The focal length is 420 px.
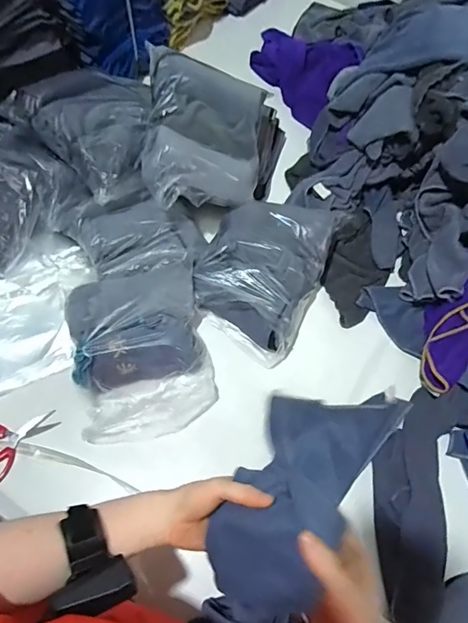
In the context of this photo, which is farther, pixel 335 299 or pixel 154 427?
pixel 335 299

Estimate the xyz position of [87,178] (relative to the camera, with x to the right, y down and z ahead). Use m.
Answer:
(-0.215, -0.190, 0.638)

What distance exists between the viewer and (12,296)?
0.64 meters

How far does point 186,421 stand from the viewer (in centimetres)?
58.0

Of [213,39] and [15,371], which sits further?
[213,39]

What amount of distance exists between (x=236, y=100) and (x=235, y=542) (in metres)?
0.60

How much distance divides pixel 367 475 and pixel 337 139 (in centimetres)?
54.1

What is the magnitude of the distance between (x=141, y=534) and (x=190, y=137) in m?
0.52

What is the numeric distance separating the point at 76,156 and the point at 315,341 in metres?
0.44

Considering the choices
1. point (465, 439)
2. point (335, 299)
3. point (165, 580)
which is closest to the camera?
point (165, 580)

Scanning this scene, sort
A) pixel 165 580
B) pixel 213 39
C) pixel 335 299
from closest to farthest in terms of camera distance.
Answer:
pixel 165 580, pixel 335 299, pixel 213 39

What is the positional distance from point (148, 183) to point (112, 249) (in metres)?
0.11

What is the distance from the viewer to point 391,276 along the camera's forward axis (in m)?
0.70

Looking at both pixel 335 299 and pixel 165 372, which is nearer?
pixel 165 372

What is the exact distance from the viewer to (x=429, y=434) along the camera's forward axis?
1.779ft

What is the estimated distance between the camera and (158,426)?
56.1 cm

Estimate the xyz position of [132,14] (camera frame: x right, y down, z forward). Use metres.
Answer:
(-0.178, -0.515, 0.801)

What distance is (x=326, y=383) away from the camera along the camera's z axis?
2.051 ft

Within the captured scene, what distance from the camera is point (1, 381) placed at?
59.8 centimetres

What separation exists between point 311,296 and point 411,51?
1.308ft

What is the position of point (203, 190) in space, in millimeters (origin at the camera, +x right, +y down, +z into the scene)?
(-45, -172, 632)

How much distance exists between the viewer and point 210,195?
0.64 meters

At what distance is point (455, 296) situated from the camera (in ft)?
1.93
